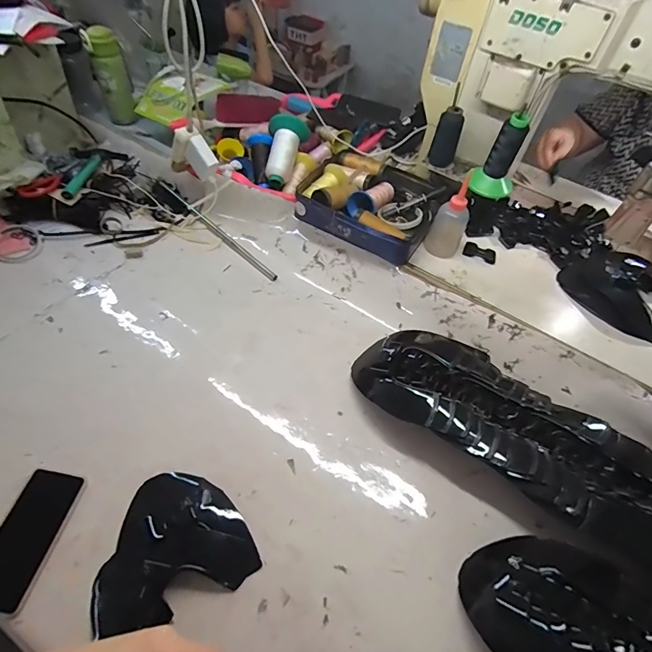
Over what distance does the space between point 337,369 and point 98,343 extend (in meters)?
0.417

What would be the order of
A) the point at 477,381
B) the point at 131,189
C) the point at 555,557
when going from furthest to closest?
the point at 131,189
the point at 477,381
the point at 555,557

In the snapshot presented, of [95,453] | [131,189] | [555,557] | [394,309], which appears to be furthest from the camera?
[131,189]

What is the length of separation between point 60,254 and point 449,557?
88.2cm

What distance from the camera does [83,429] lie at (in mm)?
625

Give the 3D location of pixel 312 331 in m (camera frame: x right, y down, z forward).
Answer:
(-0.025, 0.010, 0.780)

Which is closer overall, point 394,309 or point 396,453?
point 396,453

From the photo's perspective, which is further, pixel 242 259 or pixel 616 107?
pixel 616 107

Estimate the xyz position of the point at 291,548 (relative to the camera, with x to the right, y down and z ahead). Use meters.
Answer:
(-0.046, 0.298, 0.551)

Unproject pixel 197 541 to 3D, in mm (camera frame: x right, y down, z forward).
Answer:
(-162, 271, 519)

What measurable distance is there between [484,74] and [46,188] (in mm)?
891

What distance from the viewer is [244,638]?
1.599ft

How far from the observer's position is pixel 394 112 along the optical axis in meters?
1.100

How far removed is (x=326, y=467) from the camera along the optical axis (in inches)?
24.56

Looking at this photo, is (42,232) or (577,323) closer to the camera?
(577,323)

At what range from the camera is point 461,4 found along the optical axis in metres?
0.727

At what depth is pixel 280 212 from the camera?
868mm

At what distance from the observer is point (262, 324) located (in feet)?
2.536

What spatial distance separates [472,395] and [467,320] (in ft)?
0.504

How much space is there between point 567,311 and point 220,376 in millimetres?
624

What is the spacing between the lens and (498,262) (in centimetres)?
80.7

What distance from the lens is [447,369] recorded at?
26.65 inches

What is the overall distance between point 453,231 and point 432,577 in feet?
1.851
